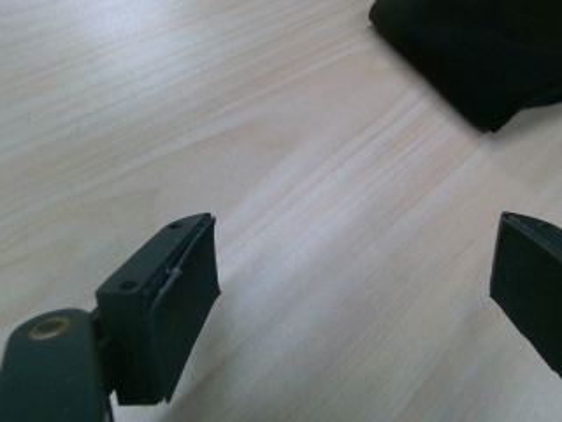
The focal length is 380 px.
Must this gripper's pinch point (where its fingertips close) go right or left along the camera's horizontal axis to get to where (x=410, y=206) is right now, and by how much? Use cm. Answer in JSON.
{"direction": "right", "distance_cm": 3.1}

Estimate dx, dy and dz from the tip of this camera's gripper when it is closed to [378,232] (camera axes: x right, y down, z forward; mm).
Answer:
(17, 1, 30)

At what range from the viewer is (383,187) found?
0.151 metres

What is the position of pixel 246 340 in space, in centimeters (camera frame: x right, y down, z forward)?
(-1.1, 4.2, 12.4)

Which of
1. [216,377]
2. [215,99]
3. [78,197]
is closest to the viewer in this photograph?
[216,377]

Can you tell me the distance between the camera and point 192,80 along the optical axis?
168 mm

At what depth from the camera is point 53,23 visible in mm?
175

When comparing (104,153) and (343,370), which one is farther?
(104,153)

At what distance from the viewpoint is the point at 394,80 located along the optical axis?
7.00 inches

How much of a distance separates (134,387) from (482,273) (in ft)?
0.398

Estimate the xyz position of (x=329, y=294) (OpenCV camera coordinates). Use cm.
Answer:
(1.7, 2.9, 13.2)

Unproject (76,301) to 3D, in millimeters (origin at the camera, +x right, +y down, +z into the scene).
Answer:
(-64, 28, 125)

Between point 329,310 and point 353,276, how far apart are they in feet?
0.049

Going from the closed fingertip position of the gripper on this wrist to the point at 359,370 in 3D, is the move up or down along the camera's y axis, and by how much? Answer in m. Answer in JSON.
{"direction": "down", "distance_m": 0.044}

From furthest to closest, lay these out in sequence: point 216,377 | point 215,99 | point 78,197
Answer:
point 215,99 > point 78,197 > point 216,377

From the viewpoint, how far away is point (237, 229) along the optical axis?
0.140 meters

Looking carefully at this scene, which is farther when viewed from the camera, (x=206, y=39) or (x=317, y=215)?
(x=206, y=39)

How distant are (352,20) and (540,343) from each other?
0.576 ft

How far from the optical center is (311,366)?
0.400 feet

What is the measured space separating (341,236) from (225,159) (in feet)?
0.178

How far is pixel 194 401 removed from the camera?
11.5cm

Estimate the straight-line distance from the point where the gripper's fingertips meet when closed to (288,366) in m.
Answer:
0.046

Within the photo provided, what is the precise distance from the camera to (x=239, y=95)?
0.546 feet

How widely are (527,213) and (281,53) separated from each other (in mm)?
130

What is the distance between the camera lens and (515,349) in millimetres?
127

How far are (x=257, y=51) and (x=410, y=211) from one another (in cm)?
10.2

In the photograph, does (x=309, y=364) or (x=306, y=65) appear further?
(x=306, y=65)
